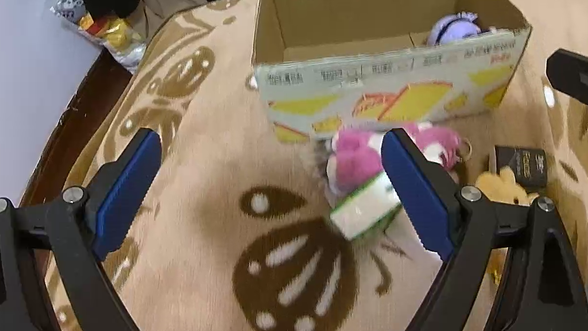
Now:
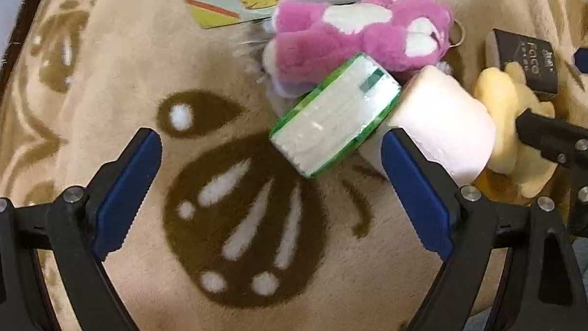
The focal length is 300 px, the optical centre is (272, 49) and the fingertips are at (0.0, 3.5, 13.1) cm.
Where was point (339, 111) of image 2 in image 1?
[372, 203]
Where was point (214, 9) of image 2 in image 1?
[293, 131]
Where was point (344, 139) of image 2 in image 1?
[375, 218]
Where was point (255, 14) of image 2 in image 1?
[320, 136]
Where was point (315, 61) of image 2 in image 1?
[361, 172]
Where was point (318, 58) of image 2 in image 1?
[363, 170]
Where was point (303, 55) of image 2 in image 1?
[353, 168]
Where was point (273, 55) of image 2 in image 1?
[333, 168]
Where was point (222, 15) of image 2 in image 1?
[298, 135]
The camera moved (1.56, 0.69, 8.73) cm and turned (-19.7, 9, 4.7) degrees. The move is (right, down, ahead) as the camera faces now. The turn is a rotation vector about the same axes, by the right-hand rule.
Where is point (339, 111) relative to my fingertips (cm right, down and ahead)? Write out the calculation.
Match in image 1: (372, 203)
Lens distortion: too large to triangulate
Depth by eye ≈ 11.5 cm
Right of the camera ≈ 2.7 cm
Down from the camera ≈ 2.5 cm
From the fingertips = (right, down, depth) - fingertips = (2.7, 2.5, 11.5) - (0.0, 3.5, 13.1) = (2.7, -1.0, -1.6) cm
Is that point where the fingertips would close? maybe
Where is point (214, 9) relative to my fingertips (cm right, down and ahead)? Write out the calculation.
Match in image 1: (293, 131)
Lens distortion: small
Corrected for the turn = (293, 131) rotated by (19.7, -9, -4.7) degrees = (248, 26)
Disparity in x = 248 - 214 = 34 px
Pixels from centre = 248 - 272 = -24 px
Depth = (focal length · move right - pixels from centre · move ahead) / disparity = (300 · 1.56 - (-24) · 8.73) / 34 = (468 - (-209.52)) / 34 = 677.52 / 34 = 19.9 cm
Right of the camera = (x - centre x) · depth / focal length = (214 - 272) · 19.9 / 300 = -3.8 cm
Down from the camera = (y - centre y) · depth / focal length = (9 - 49) · 19.9 / 300 = -2.7 cm
From the fingertips = (right, down, depth) - fingertips = (-3.8, -2.7, 19.9) - (0.0, 3.5, 13.1) = (-3.8, -6.2, 6.8) cm
Is that point where the fingertips would close? no
